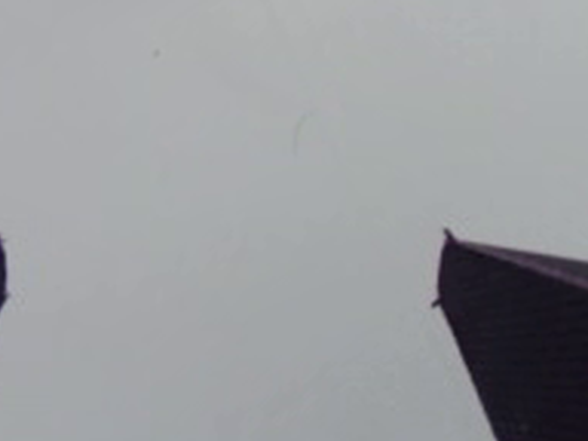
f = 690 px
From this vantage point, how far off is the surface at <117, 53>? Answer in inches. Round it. 14
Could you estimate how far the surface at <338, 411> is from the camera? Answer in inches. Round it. 10
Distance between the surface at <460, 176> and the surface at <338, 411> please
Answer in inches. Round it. 4
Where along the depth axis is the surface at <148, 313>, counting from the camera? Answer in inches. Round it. 11
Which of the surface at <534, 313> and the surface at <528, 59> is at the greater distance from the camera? surface at <528, 59>
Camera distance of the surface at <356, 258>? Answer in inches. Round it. 11
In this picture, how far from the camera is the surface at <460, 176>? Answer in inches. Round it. 11
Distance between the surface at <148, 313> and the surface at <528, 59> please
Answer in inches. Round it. 8
